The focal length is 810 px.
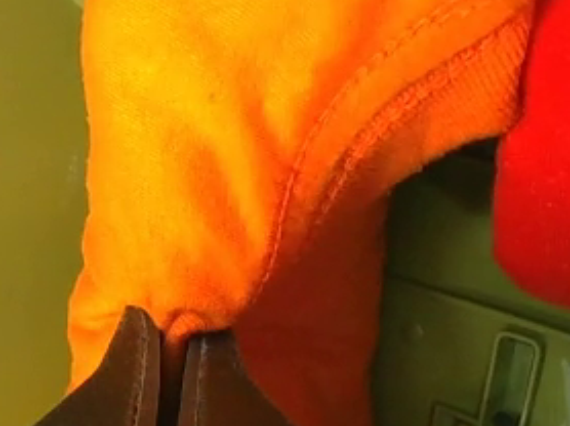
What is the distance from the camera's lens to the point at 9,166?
6.40 inches

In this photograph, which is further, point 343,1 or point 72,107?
point 72,107

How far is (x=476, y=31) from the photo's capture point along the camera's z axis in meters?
0.114

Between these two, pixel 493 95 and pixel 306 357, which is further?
pixel 306 357

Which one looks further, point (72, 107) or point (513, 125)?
point (72, 107)

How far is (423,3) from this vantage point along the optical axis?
0.113 meters

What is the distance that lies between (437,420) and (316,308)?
5.8 centimetres

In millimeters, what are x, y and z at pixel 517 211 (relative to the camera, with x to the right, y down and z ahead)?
(33, 0, 119)

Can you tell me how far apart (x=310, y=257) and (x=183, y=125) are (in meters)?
0.035

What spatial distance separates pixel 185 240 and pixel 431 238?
89 millimetres

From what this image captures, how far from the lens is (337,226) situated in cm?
13.7

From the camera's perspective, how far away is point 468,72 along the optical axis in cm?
11.7

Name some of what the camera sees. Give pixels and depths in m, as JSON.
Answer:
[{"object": "orange t-shirt", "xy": [277, 31], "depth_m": 0.115}]

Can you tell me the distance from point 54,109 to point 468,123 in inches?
3.53

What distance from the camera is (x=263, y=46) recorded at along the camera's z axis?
116 millimetres

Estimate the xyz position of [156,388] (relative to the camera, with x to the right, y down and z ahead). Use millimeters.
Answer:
(-17, 22, 102)

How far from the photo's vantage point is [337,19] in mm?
113

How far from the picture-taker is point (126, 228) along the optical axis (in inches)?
4.79
